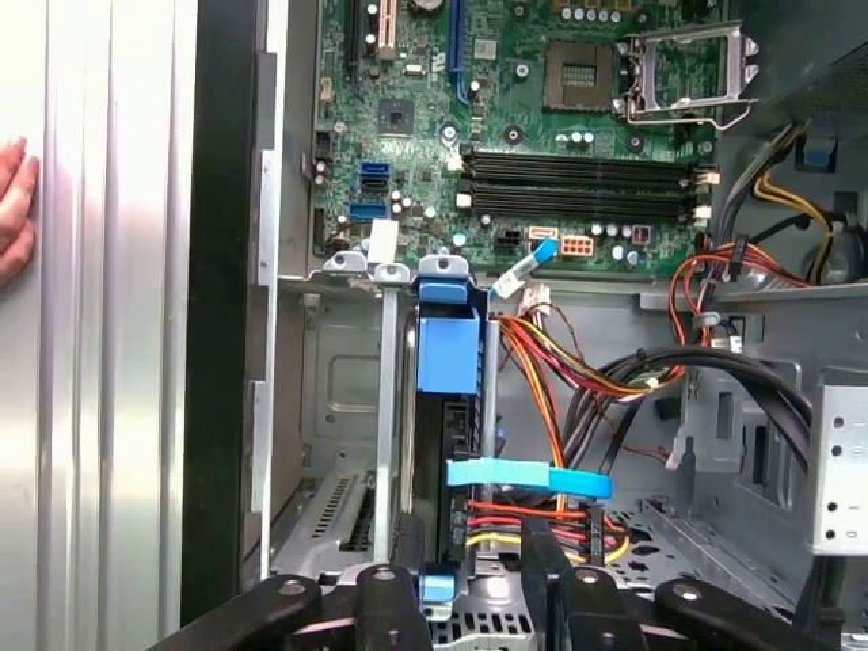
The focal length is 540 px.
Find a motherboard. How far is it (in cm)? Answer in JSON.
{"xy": [475, 129], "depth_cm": 32.9}
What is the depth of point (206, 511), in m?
0.17
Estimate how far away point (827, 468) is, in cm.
18.9
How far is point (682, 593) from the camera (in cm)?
10.4
